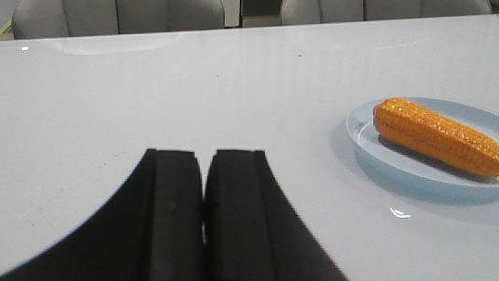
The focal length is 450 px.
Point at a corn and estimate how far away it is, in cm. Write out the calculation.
Pixel: (405, 121)
Edge pixels: (430, 156), (446, 117)
Span in the image = √((446 - 430)² + (156 - 117)²) = 42 px
Actual span ≈ 4.3 cm
Distance from the camera = focal length · actual span / span in the image = 450 · 4.3 / 42 = 46.1 cm
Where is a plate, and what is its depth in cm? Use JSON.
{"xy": [391, 165], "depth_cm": 42.8}
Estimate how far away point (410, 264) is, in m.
0.338
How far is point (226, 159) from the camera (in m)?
0.109
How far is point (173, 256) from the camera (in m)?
0.077
